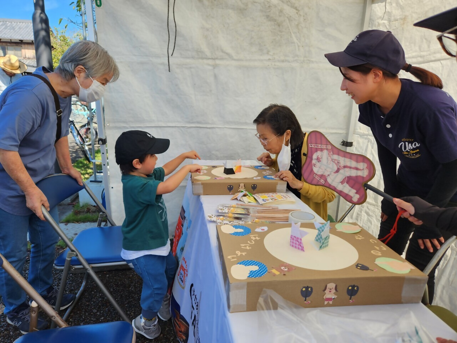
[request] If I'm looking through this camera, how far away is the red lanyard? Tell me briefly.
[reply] 1.03 m, roughly.
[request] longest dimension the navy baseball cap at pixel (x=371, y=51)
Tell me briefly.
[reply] It comes to about 0.25 m.
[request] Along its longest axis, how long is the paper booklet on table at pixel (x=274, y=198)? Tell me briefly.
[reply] Around 0.17 m long.
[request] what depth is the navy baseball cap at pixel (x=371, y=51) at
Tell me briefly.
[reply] Depth: 1.03 m.
